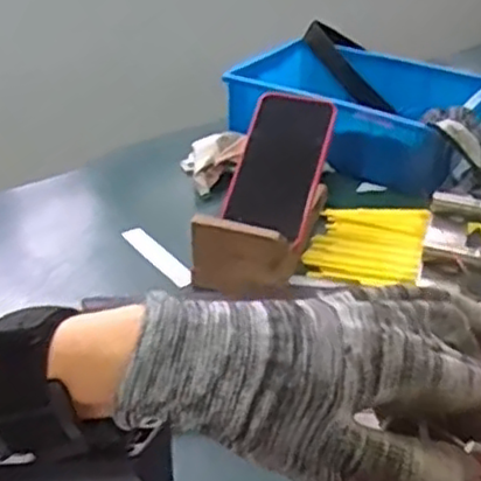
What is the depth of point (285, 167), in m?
0.737
